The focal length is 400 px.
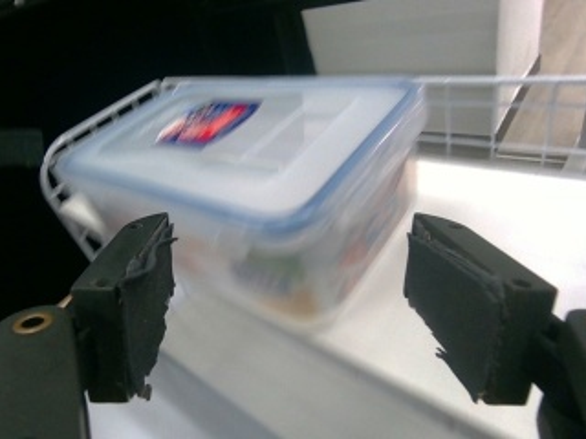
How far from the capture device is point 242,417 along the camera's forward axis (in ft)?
1.207

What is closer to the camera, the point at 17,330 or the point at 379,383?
the point at 17,330

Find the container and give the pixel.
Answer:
(253, 172)

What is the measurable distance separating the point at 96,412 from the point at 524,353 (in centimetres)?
44.5

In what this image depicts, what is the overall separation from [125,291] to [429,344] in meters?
0.348

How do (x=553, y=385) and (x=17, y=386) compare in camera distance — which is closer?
(x=17, y=386)

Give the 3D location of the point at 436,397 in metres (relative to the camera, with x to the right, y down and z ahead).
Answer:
(0.115, 0.144, 0.332)

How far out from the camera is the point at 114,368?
74mm

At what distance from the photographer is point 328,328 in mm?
401

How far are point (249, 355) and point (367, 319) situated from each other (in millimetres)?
124

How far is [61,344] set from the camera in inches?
2.39

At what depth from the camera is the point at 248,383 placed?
1.253 feet

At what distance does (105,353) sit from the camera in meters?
0.073

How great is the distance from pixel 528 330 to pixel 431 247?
0.026m

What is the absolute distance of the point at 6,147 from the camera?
25.8cm

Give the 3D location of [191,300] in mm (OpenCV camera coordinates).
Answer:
(-125, 100, 480)

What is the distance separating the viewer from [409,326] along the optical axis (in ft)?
1.267
